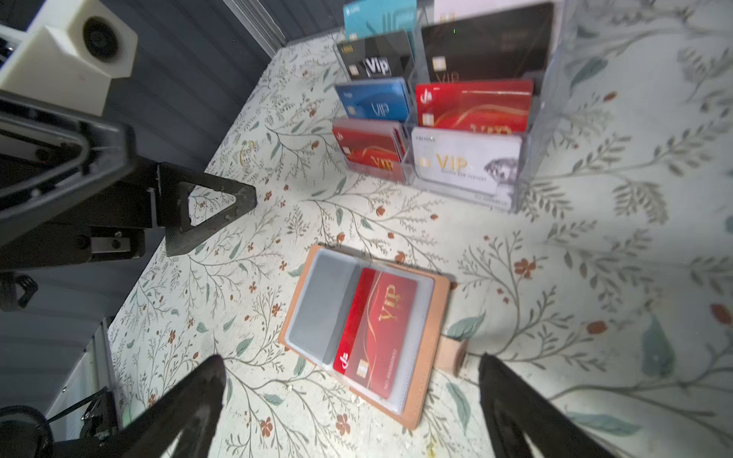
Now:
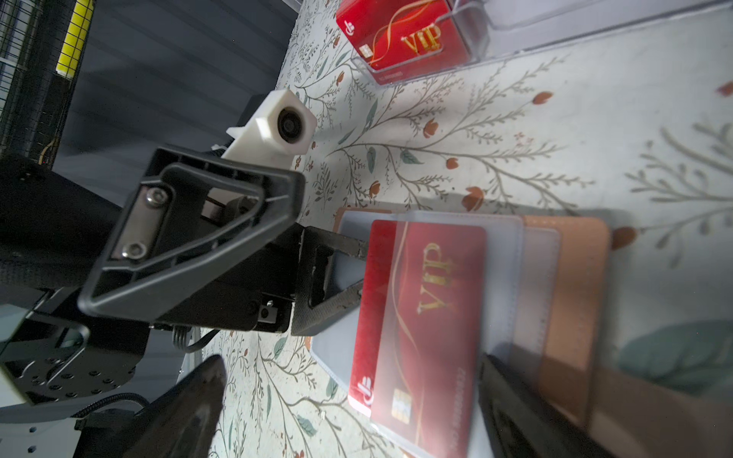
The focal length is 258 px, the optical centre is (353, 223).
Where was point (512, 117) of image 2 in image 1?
[421, 221]
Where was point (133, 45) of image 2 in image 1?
hidden
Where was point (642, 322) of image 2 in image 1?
[455, 318]
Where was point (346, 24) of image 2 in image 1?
[338, 133]
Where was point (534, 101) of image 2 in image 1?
[431, 217]
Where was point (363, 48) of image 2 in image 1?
[345, 148]
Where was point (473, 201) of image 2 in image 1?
[400, 259]
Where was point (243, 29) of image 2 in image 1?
[216, 54]
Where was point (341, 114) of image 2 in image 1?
[315, 173]
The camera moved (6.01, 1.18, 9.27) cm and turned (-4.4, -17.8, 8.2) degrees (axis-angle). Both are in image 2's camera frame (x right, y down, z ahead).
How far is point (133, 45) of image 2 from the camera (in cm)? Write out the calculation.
Match in image 1: hidden, so can't triangulate
Depth ~ 47.3 cm
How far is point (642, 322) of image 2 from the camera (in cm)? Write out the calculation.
Match in image 1: (455, 318)
Lens distortion: small
With the camera's turn undone = (455, 318) rotated by (4.4, 17.8, -8.2) degrees = (575, 289)
Parallax in x = 575 - 642 = -67 px
Pixels from centre = 575 - 353 = 222 px
Depth = (focal length * move right - pixels from centre * move ahead) / parallax = (258 * 6.01 - 222 * 9.27) / (-67) = (1550.58 - 2057.94) / (-67) = -507.36 / (-67) = 7.6 cm
